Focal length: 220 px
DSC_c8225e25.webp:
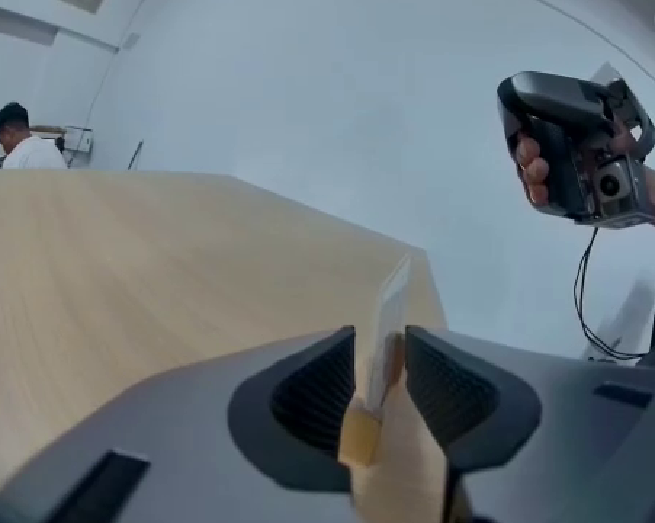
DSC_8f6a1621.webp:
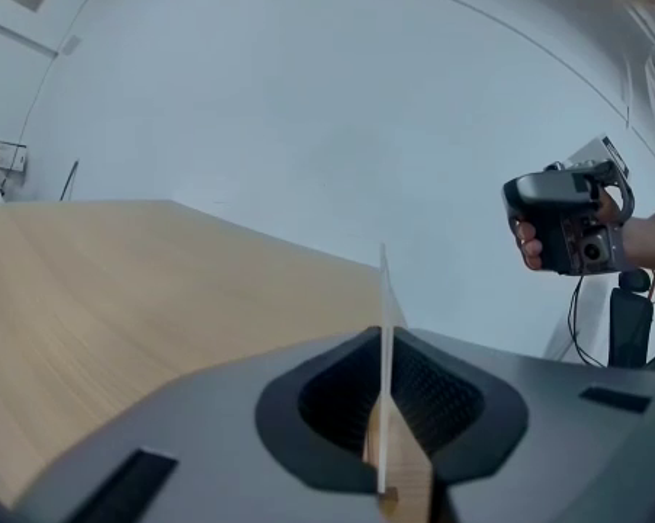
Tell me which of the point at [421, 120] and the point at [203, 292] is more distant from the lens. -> the point at [421, 120]
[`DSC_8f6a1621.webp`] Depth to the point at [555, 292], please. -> 80.2 cm
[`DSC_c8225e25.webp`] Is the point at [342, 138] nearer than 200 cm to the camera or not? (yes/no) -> yes
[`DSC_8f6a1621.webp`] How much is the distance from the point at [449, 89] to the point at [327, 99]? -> 52.3 cm
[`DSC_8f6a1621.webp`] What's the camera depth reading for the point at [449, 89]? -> 63.5 cm
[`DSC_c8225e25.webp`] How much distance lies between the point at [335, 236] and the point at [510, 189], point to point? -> 71.2 cm
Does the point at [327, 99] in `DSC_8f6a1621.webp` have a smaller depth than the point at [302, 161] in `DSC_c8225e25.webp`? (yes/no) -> yes
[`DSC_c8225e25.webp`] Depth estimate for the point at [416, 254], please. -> 72.6 cm
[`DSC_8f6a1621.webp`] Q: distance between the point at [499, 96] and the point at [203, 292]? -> 125.4 cm
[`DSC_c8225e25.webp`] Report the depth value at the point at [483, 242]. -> 73.1 cm
